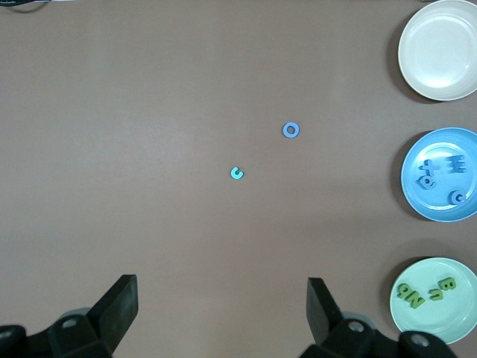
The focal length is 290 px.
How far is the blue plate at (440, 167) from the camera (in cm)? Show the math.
Physical size: about 19.2 cm
Opposite edges: (438, 130), (438, 221)
Size in pixels = 221 - 130 = 91 px
Depth = focal length * physical size / size in pixels = 290 * 19.2 / 91 = 61.2 cm
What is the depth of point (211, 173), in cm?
63.5
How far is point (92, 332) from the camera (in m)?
0.10
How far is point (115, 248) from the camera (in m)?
0.65
